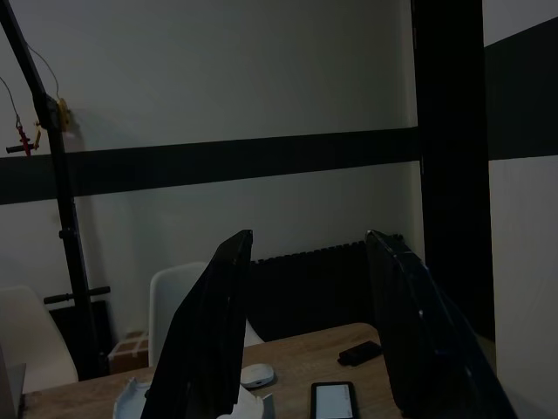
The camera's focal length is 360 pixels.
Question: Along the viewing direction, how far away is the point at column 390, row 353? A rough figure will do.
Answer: about 9 centimetres

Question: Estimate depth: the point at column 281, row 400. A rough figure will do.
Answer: about 56 centimetres

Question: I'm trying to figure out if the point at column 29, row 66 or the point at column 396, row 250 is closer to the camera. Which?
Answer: the point at column 396, row 250

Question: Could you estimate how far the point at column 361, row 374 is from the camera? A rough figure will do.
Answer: about 60 centimetres

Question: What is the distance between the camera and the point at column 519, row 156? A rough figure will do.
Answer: about 64 centimetres

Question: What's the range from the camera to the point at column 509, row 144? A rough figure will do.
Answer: about 65 centimetres

